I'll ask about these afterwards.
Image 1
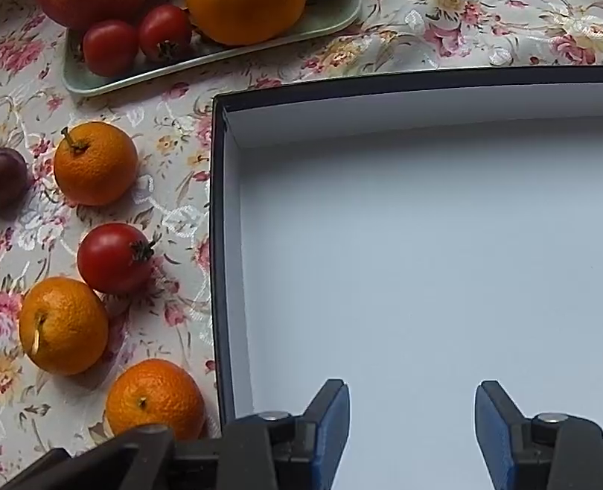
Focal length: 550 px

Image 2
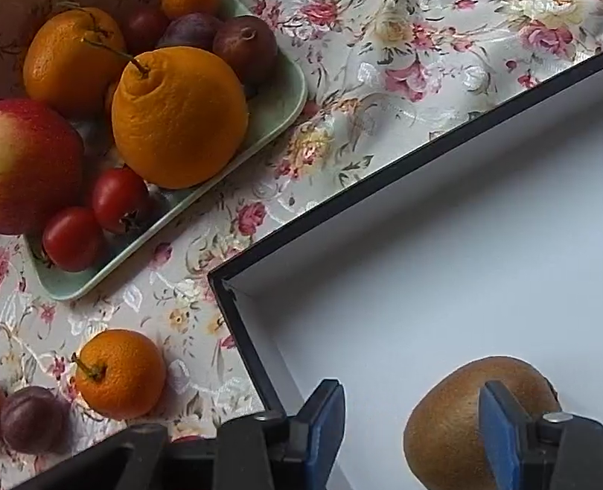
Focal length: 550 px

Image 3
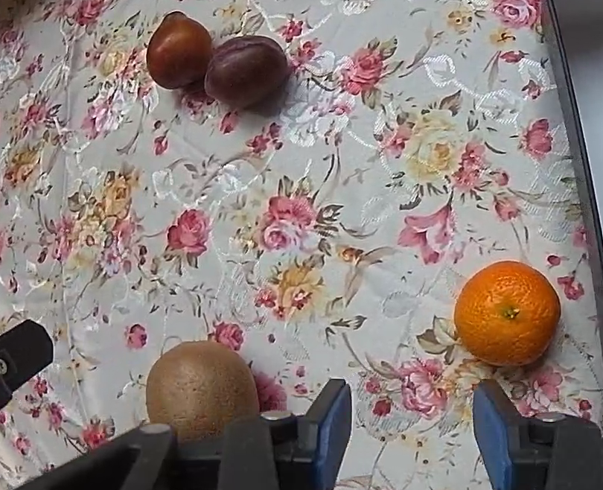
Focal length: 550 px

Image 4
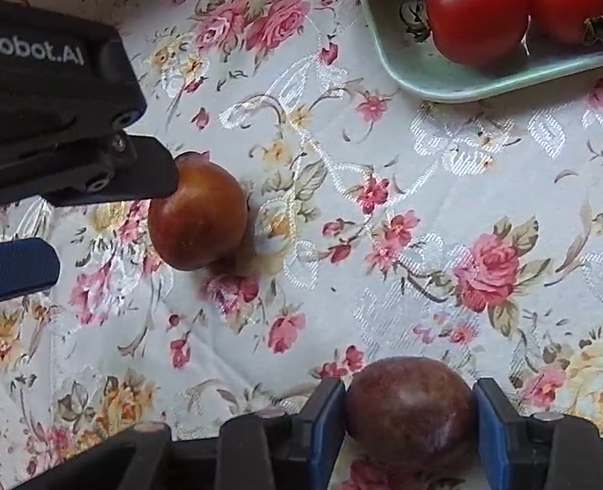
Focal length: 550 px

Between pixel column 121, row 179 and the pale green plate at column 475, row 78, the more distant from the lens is the pale green plate at column 475, row 78.
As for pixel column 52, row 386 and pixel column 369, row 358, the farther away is pixel column 52, row 386.
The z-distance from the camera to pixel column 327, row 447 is 10.5 cm.
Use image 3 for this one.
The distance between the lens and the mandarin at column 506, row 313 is 19.0 cm.
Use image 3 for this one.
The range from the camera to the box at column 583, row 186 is 18.0 cm.
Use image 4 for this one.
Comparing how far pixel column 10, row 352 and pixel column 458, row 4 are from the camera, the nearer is pixel column 458, row 4.
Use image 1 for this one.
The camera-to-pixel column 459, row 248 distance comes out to 24.0 cm.
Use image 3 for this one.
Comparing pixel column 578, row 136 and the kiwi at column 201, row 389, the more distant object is the kiwi at column 201, row 389.
